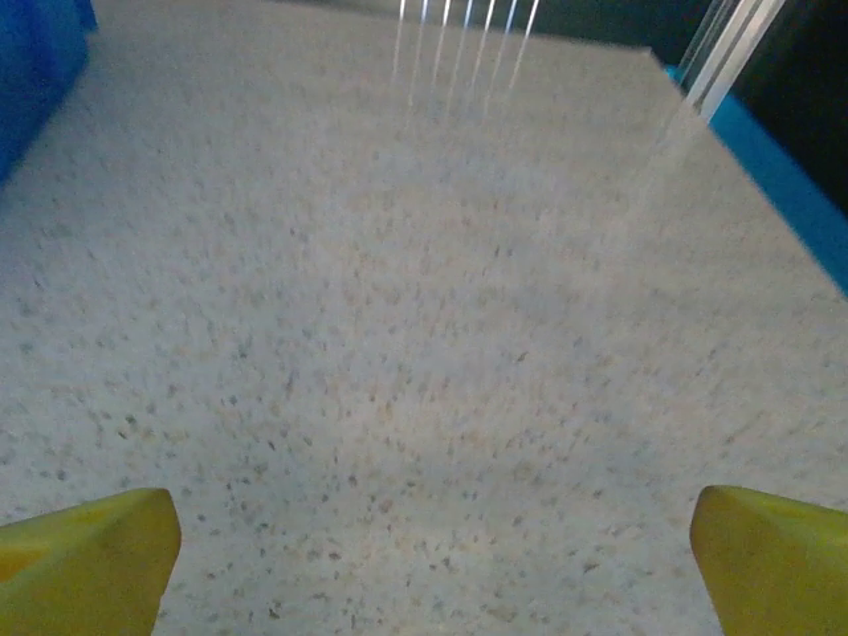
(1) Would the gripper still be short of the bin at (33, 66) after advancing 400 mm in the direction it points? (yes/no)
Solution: no
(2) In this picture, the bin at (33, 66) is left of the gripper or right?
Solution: left
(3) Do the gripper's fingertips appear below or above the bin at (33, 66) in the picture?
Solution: below
